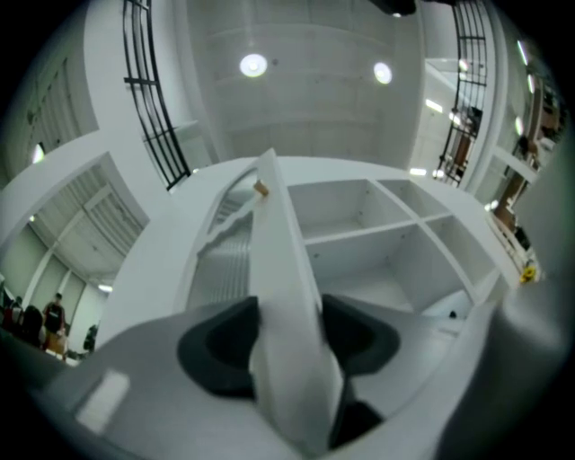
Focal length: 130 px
**Give the depth of pixel 365,295 relative to the camera. Answer in a sentence.**
From the look of it, pixel 365,295 is 1.4 ft from the camera.

**How much greater is the camera distance to pixel 218,140 than to pixel 346,189? Answer in a sentence.**
From the camera, pixel 218,140 is more distant than pixel 346,189 by 7.9 ft.

**Which is closer to the camera if you compare pixel 203,172 and pixel 217,127? Answer in a sentence.**
For pixel 203,172 versus pixel 217,127, closer to the camera is pixel 203,172.

**In terms of distance to the camera, which is greater: pixel 331,275 or pixel 322,111? Answer in a sentence.**
Comparing pixel 331,275 with pixel 322,111, the object at greater depth is pixel 322,111.

**Any idea how far pixel 203,172 is from pixel 365,295? Answer in a sentence.**
Pixel 203,172 and pixel 365,295 are 7.5 ft apart.

